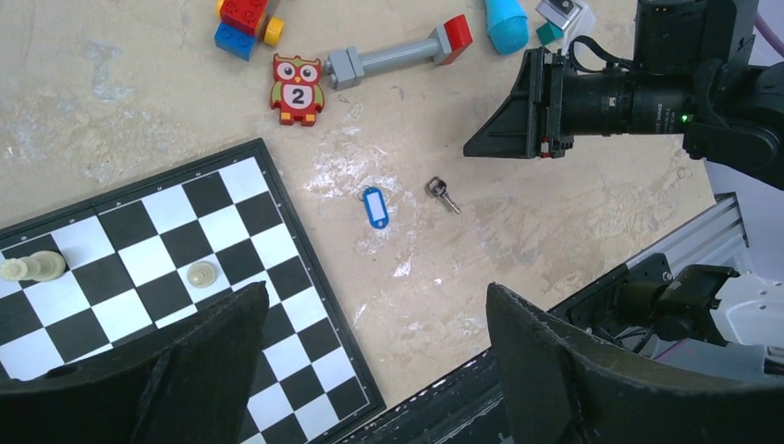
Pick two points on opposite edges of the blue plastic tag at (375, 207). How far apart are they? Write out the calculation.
Physical span ~ 5.0 cm
Edge pixels: (369, 186), (382, 228)
Apparent span = sqrt((382 - 369)**2 + (228 - 186)**2) = 44 px
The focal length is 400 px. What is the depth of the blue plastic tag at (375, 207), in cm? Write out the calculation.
Distance from the camera = focal length * physical span / apparent span = 400 * 5.0 / 44 = 45.5 cm
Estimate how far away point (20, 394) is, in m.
0.050
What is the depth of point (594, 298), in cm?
55.0
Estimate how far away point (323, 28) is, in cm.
44.1
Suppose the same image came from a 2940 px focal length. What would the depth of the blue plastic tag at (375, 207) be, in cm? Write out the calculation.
Distance from the camera = focal length * physical span / apparent span = 2940 * 5.0 / 44 = 334.1 cm
